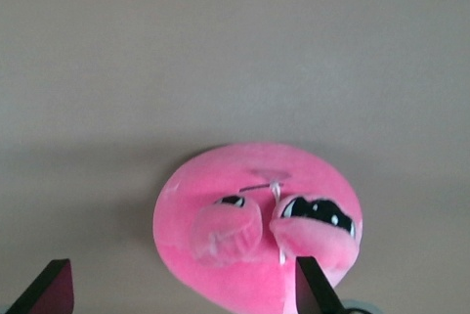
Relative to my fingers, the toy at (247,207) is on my right.
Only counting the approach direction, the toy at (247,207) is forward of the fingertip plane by 0.08 meters.
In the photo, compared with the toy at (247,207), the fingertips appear lower.
